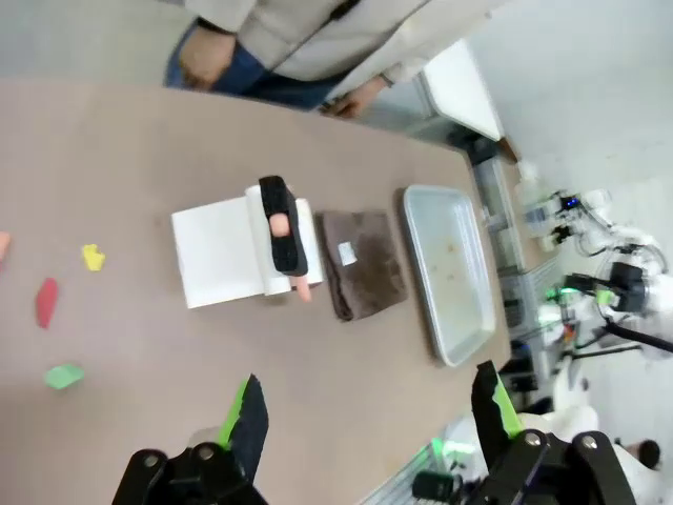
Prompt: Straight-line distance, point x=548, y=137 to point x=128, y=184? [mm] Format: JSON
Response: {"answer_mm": 3749}

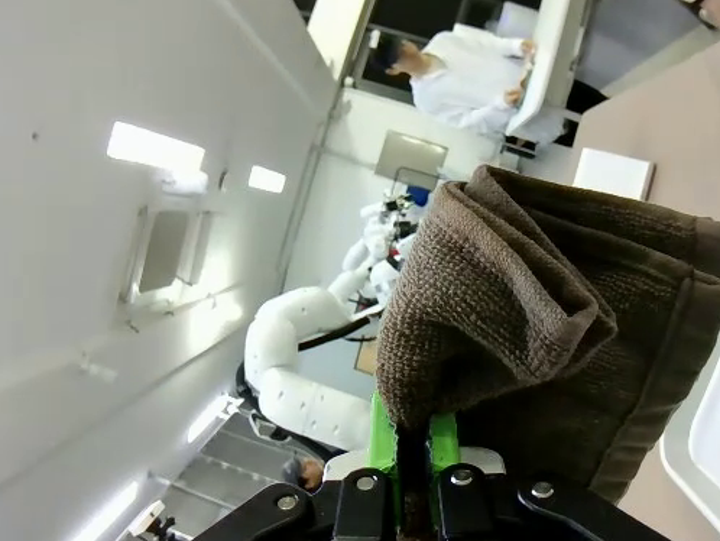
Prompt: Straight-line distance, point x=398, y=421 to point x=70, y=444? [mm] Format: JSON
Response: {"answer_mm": 3003}

